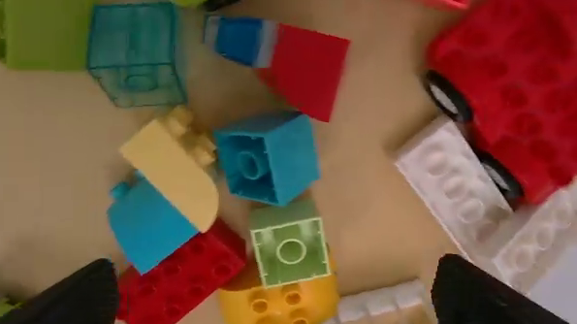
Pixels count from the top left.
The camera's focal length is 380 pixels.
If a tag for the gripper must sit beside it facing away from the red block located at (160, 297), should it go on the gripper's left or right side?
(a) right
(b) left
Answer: (a) right
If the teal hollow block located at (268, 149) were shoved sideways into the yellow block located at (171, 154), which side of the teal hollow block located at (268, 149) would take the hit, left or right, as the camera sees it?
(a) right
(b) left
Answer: (b) left
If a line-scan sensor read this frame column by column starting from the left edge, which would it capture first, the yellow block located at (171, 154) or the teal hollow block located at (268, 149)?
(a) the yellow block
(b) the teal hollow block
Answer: (a) the yellow block
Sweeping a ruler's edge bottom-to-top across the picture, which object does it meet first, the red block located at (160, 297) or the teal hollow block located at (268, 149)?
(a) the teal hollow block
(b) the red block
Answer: (b) the red block
